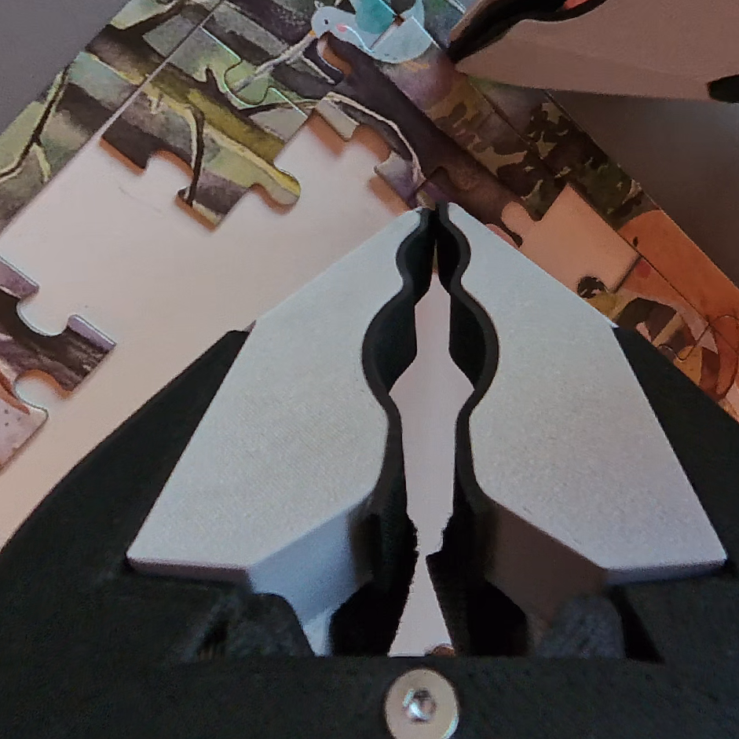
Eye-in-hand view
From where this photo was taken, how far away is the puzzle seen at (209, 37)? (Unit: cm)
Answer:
Somewhere near 14.0 cm.
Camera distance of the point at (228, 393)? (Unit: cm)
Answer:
Somewhere near 8.9 cm.
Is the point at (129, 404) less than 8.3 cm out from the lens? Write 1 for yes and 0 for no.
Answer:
0
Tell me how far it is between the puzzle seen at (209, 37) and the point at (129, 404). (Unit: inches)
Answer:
Looks like 3.4 in.
